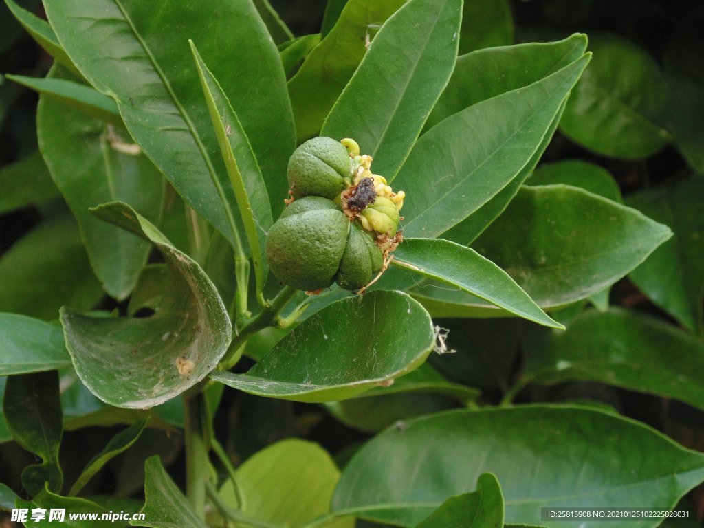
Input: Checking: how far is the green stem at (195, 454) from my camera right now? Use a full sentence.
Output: By my estimate, the green stem at (195, 454) is 39.4 centimetres from the camera.
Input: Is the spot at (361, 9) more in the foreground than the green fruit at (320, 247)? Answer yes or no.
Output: no
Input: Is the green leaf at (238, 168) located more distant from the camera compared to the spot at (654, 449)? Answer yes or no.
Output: no
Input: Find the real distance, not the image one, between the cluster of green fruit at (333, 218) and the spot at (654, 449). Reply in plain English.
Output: Straight-line distance, the cluster of green fruit at (333, 218) to the spot at (654, 449): 18.8 centimetres.
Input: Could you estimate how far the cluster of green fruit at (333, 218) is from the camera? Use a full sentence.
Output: The estimated depth of the cluster of green fruit at (333, 218) from the camera is 31.2 centimetres.
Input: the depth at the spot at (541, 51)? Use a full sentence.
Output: Relative to the camera, the spot at (541, 51) sits at a depth of 38.4 centimetres.
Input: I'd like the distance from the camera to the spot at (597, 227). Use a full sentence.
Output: Relative to the camera, the spot at (597, 227) sits at a depth of 41.8 centimetres.
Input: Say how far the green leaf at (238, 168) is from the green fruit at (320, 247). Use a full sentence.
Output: Measured point to point, the green leaf at (238, 168) and the green fruit at (320, 247) are 4.1 centimetres apart.
